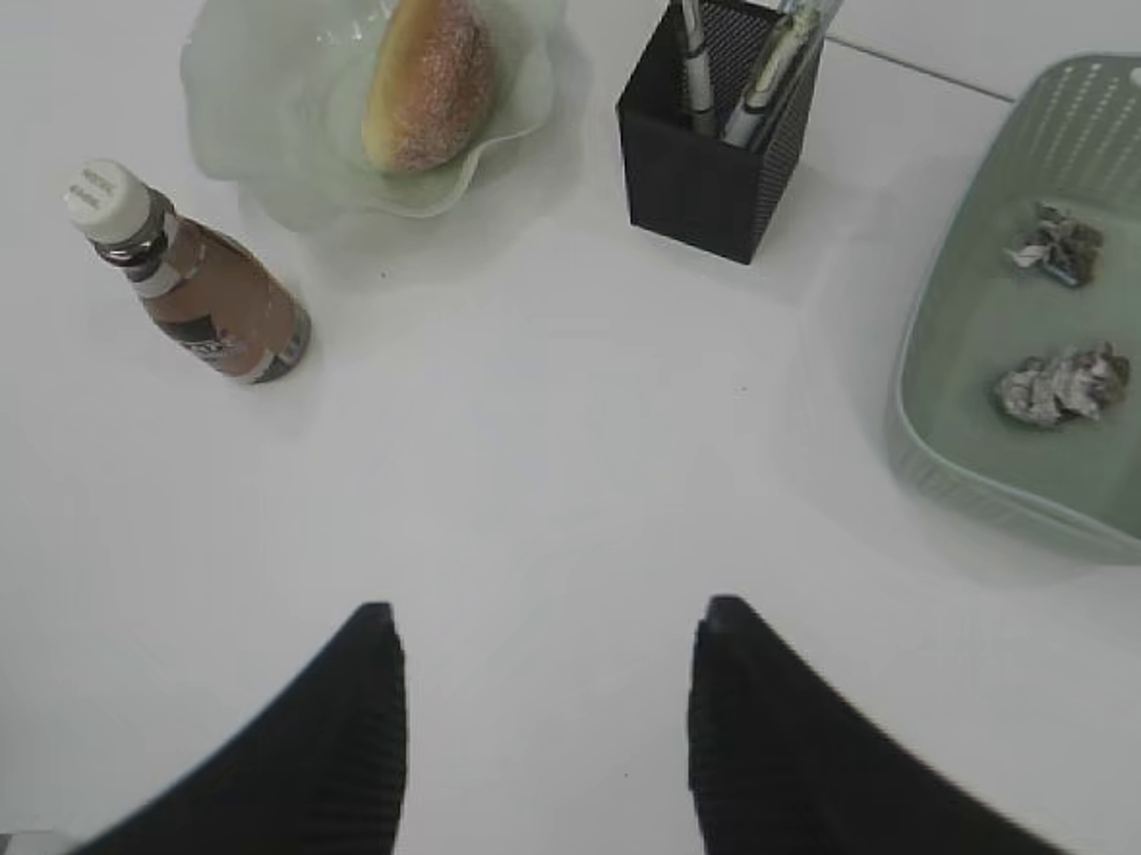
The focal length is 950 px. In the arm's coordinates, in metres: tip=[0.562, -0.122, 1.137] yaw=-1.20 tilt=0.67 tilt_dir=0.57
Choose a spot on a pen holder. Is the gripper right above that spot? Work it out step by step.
Pen holder: pixel (708, 194)
Going straight down, the gripper lands at: (642, 638)
Gap right in the picture ≈ 0.042 m
Gap up in the picture ≈ 0.210 m
Picture right, in the arm's axes = (cos(yaw), sin(yaw)) = (cos(-1.20), sin(-1.20)) = (0.362, -0.932)
Picture up, in the arm's axes = (-sin(yaw), cos(yaw)) = (0.932, 0.362)
Move = gap right × picture right + gap up × picture up = 0.042 × (0.362, -0.932) + 0.210 × (0.932, 0.362) = (0.211, 0.037) m
Goal = tip + move = (0.562, -0.122) + (0.211, 0.037) = (0.773, -0.085) m
Distance to move = √(0.211² + 0.037²) = 0.214 m
Lined up (within 0.02 m)? 0.214 ≥ 0.02, so no
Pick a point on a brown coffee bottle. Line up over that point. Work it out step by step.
Brown coffee bottle: pixel (209, 294)
Going straight down, the gripper lands at: (642, 638)
Gap right in the picture ≈ -0.196 m
Gap up in the picture ≈ 0.162 m
Picture right, in the arm's axes = (cos(yaw), sin(yaw)) = (cos(-1.20), sin(-1.20)) = (0.362, -0.932)
Picture up, in the arm's axes = (-sin(yaw), cos(yaw)) = (0.932, 0.362)
Move = gap right × picture right + gap up × picture up = -0.196 × (0.362, -0.932) + 0.162 × (0.932, 0.362) = (0.080, 0.241) m
Goal = tip + move = (0.562, -0.122) + (0.080, 0.241) = (0.642, 0.119) m
Distance to move = √(0.080² + 0.241²) = 0.254 m
Lined up before the move (within 0.02 m)? 0.254 ≥ 0.02, so no
